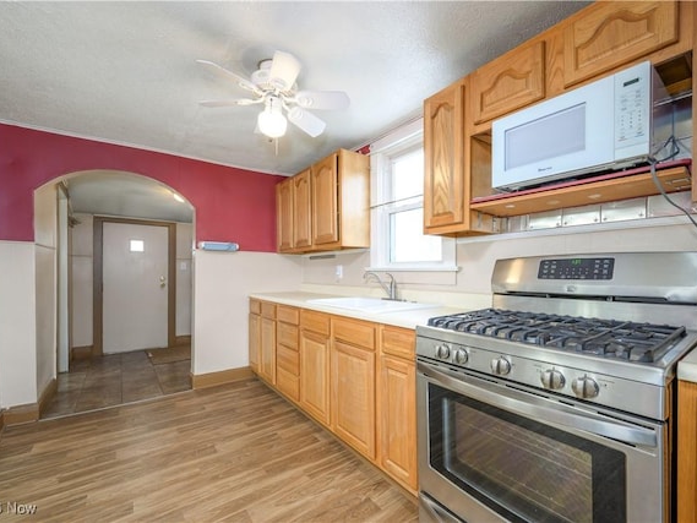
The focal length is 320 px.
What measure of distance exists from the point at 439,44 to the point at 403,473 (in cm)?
213

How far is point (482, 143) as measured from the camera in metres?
1.67

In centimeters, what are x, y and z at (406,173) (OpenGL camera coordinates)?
(48, 73, -264)

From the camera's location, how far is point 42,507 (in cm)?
163

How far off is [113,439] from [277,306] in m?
1.41

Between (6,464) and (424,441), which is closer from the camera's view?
(424,441)

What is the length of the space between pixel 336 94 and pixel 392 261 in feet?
4.69

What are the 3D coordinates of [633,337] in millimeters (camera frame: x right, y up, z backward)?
(889, -236, -974)

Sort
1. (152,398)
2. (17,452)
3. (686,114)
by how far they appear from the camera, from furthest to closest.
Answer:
(152,398), (17,452), (686,114)

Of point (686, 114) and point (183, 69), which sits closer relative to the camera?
point (686, 114)

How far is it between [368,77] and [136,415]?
3.00 meters

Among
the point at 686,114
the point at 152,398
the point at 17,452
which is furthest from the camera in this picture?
the point at 152,398

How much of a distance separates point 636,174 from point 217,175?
3.35m

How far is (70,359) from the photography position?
13.5ft

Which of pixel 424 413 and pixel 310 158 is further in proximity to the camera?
pixel 310 158

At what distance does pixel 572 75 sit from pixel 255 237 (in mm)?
3082

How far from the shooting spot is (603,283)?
1.31m

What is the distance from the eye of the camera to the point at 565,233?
155cm

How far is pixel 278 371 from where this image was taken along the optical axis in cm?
282

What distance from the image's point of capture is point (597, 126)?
44.8 inches

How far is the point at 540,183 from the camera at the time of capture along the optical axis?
1364 mm

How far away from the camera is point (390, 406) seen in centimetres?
165

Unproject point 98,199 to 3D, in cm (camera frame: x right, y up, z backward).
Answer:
(-303, 76, -404)
